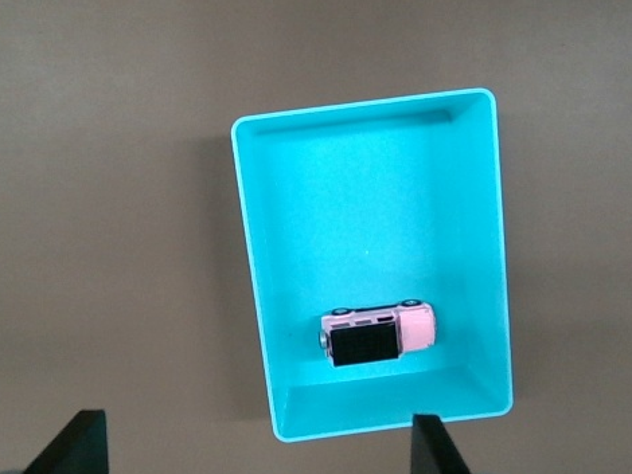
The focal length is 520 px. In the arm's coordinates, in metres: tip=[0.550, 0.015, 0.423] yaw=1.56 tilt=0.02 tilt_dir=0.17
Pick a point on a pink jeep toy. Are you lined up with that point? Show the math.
Pink jeep toy: pixel (379, 333)
Going straight down, the gripper lands at: (283, 240)
Gap right in the picture ≈ 0.101 m
Gap up in the picture ≈ -0.094 m
Picture right, in the arm's axes = (cos(yaw), sin(yaw)) = (cos(1.56), sin(1.56)) = (0.011, 1.000)
Picture up, in the arm's axes = (-sin(yaw), cos(yaw)) = (-1.000, 0.011)
Move = gap right × picture right + gap up × picture up = 0.101 × (0.011, 1.000) + (-0.094) × (-1.000, 0.011) = (0.095, 0.100) m
Goal = tip + move = (0.550, 0.015) + (0.095, 0.100) = (0.645, 0.115) m
Length of the move = √(0.095² + 0.100²) = 0.138 m
Lined up (within 0.02 m)? 0.138 ≥ 0.02, so no
